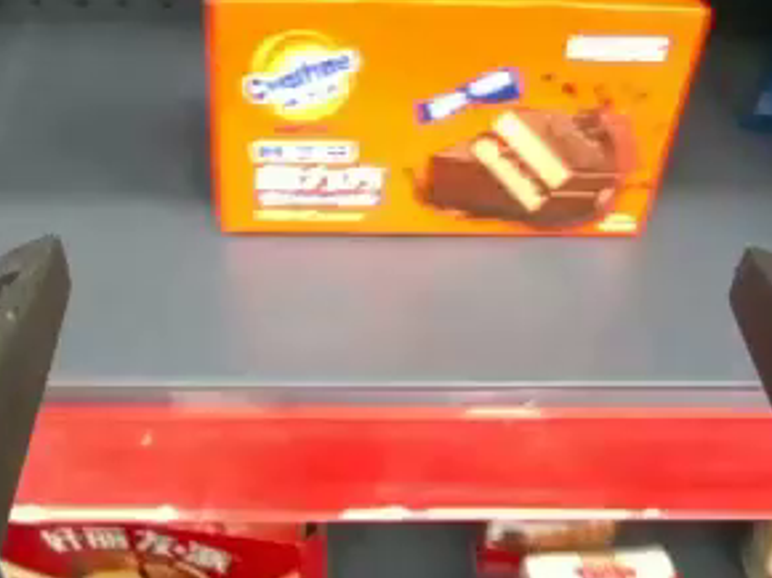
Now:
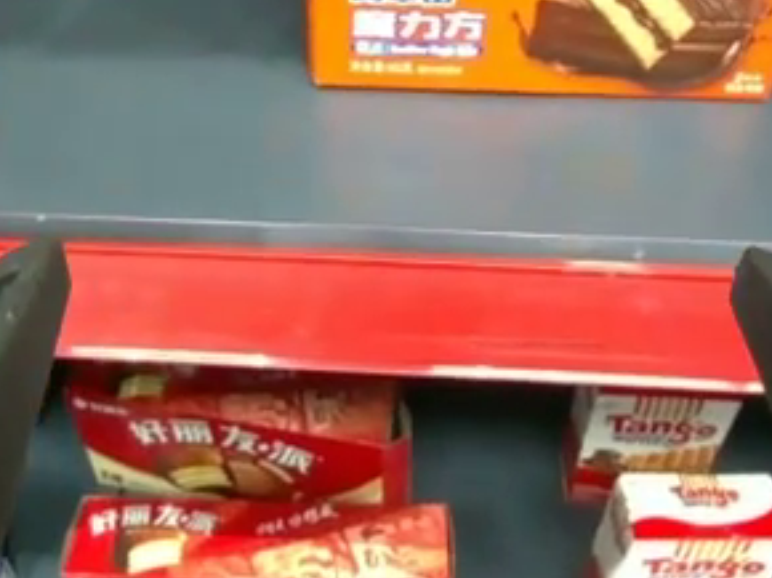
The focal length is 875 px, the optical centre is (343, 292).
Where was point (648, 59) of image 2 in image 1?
[530, 205]
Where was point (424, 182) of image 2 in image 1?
[331, 332]
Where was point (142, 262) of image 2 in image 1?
[62, 426]
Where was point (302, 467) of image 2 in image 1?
[219, 567]
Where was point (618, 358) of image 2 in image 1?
[516, 494]
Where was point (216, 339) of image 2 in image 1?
[133, 496]
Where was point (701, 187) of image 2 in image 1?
[582, 329]
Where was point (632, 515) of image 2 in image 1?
out of view
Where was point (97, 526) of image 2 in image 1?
out of view
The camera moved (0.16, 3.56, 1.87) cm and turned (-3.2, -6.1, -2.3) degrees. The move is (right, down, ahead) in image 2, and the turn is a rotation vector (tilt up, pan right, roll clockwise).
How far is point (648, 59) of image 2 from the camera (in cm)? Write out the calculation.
In image 1: (530, 205)
Lens distortion: small
Corrected for the turn = (530, 205) rotated by (3.2, 6.1, 2.3) degrees = (636, 162)
Parallax in y = 162 − 59 = 103 px
Pixels from centre = 162 − 292 = -130 px
Depth = (focal length × move down − pixels from centre × move ahead) / parallax = (875 × 3.56 − (-130) × 1.87) / 103 = (3115 − (-243.1)) / 103 = 3358.1 / 103 = 32.6 cm
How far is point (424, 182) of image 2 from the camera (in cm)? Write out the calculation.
In image 1: (331, 332)
Lens distortion: small
Corrected for the turn = (331, 332) rotated by (3.2, 6.1, 2.3) degrees = (424, 284)
Parallax in y = 284 − 182 = 102 px
Pixels from centre = 284 − 292 = -8 px
Depth = (focal length × move down − pixels from centre × move ahead) / parallax = (875 × 3.56 − (-8) × 1.87) / 102 = (3115 − (-14.96)) / 102 = 3129.96 / 102 = 30.7 cm
